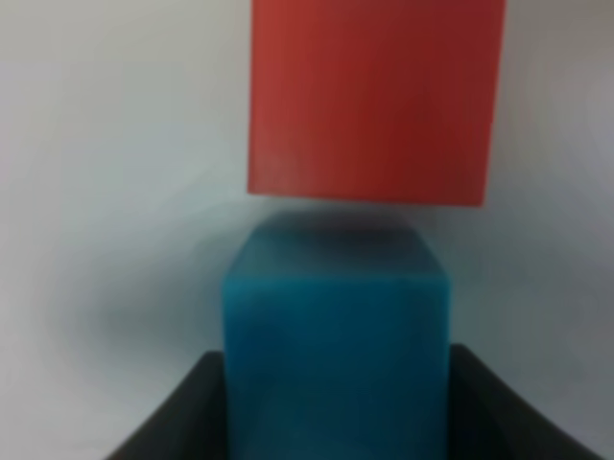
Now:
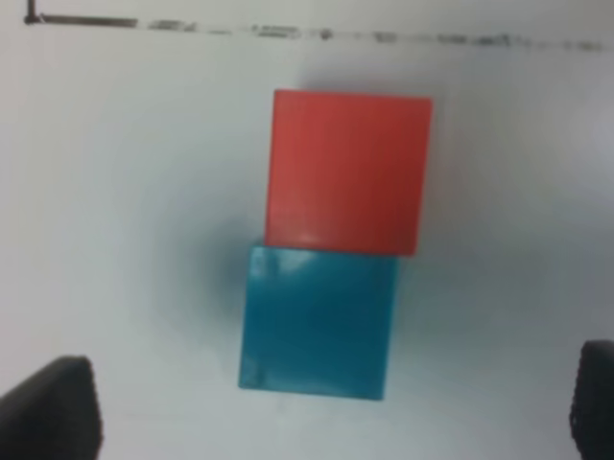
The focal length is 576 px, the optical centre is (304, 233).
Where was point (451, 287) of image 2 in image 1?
[542, 245]
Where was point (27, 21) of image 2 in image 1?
out of view
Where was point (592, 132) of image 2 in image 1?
out of view
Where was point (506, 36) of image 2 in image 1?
out of view
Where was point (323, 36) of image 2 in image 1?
out of view
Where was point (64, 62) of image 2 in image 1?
out of view
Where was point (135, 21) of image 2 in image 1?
out of view
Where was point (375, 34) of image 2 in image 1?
out of view
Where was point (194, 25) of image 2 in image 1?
out of view
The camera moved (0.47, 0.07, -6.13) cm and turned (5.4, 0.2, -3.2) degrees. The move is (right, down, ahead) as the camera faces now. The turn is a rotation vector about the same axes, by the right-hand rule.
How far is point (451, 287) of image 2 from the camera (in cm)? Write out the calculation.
Match in image 1: (542, 245)
Lens distortion: small
With the camera's turn undone = (542, 245) rotated by (-5.4, -0.2, 3.2) degrees = (539, 313)
Shift in x = 539 - 451 = 88 px
Pixels from centre = 539 - 304 = 235 px
Depth = (focal length × move right - pixels from centre × move ahead) / shift = (576 × 0.47 - 235 × (-6.13)) / 88 = (270.72 - (-1440.55)) / 88 = 1711.27 / 88 = 19.4 cm
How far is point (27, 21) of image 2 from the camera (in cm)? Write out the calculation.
Match in image 1: out of view, so can't triangulate
Depth ≈ 20.2 cm
